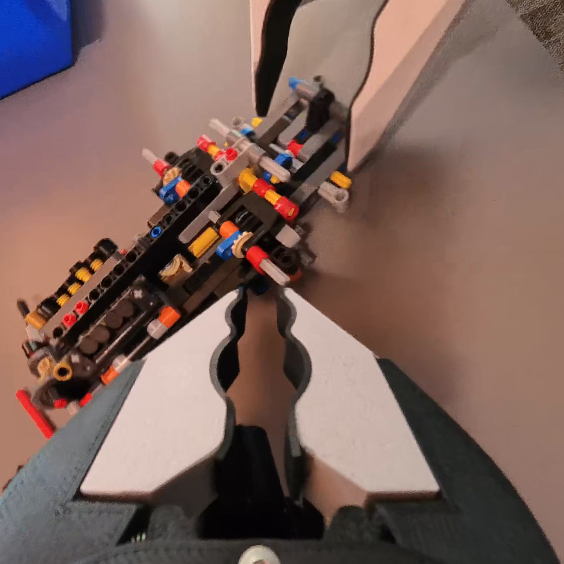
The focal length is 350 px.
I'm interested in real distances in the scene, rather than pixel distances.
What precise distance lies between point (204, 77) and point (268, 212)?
0.429ft

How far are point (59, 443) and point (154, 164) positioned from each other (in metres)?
0.16

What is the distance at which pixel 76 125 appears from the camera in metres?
0.25

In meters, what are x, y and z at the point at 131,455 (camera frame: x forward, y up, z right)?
(0.064, -0.034, -0.030)

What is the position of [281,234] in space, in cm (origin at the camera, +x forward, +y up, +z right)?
(16.1, 2.0, -0.1)

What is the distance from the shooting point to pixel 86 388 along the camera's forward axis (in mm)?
157

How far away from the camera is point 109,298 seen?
0.520 ft

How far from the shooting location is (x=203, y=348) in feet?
0.32

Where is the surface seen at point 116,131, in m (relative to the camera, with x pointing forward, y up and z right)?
(0.241, 0.098, -0.111)

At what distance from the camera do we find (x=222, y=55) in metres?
0.24

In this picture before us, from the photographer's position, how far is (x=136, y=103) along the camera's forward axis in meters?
0.25

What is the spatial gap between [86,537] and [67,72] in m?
0.33

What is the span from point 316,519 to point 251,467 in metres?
0.03

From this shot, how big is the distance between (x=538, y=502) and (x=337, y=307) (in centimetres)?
10.3

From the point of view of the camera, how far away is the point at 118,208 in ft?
0.71

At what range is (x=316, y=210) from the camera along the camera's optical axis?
186 mm

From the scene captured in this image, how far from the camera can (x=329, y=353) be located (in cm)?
9.6
